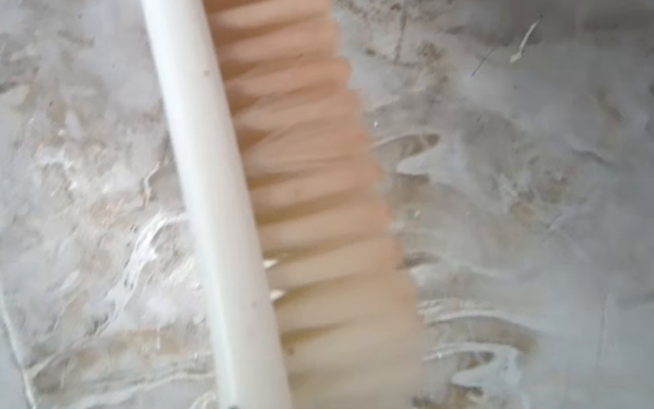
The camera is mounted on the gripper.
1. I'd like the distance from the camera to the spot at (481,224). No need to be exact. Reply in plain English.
Depth: 23 cm.
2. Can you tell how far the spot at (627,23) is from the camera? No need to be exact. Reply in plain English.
The spot at (627,23) sits about 21 cm away.
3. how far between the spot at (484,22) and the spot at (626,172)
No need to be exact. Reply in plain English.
~8 cm
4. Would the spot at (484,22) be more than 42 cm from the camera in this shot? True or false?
False
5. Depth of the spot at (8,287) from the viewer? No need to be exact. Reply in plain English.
Depth: 23 cm.
